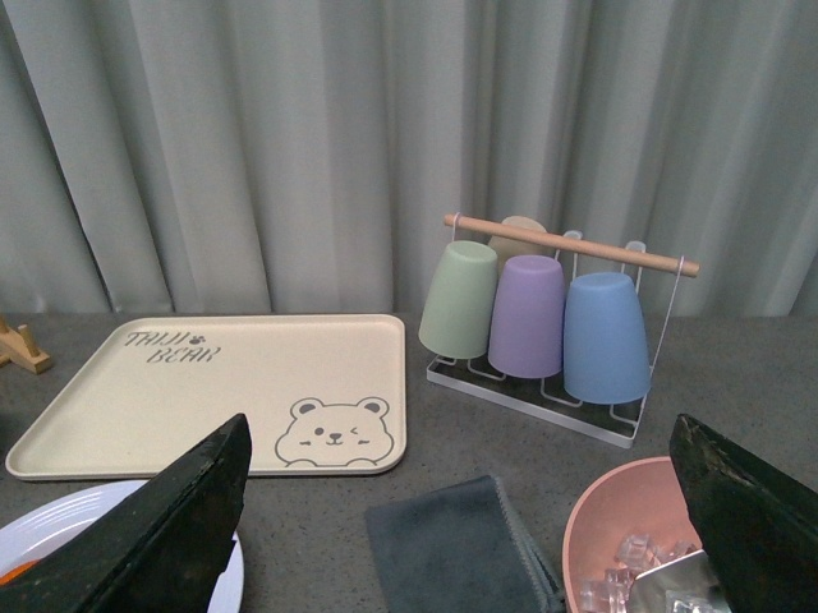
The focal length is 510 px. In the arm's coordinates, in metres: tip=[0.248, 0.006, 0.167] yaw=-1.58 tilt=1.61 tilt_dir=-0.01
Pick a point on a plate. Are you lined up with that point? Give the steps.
Plate: at (51, 517)
Spot straight below the gripper: below the image
Offset right in the image ≈ -0.302 m
Offset up in the image ≈ 0.201 m
Image right, in the arm's axes = (cos(yaw), sin(yaw)) = (cos(-1.58), sin(-1.58)) = (-0.009, -1.000)
Image up, in the arm's axes = (-sin(yaw), cos(yaw)) = (1.000, -0.009)
Move = offset right · image right + offset up · image up = -0.302 · (-0.009, -1.000) + 0.201 · (1.000, -0.009) = (0.204, 0.300) m
Target = tip + move = (0.248, 0.006) + (0.204, 0.300) = (0.452, 0.306) m
Length of the move = √(0.204² + 0.300²) = 0.363 m
Lined up (within 0.02 m)? 0.363 ≥ 0.02, so no
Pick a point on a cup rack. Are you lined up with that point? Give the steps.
Cup rack: at (578, 243)
Spot straight below the gripper: below the image
Offset right in the image ≈ 0.154 m
Offset up in the image ≈ 0.395 m
Image right, in the arm's axes = (cos(yaw), sin(yaw)) = (cos(-1.58), sin(-1.58)) = (-0.009, -1.000)
Image up, in the arm's axes = (-sin(yaw), cos(yaw)) = (1.000, -0.009)
Move = offset right · image right + offset up · image up = 0.154 · (-0.009, -1.000) + 0.395 · (1.000, -0.009) = (0.394, -0.158) m
Target = tip + move = (0.248, 0.006) + (0.394, -0.158) = (0.642, -0.152) m
Length of the move = √(0.394² + (-0.158)²) = 0.424 m
Lined up (within 0.02 m)? 0.424 ≥ 0.02, so no
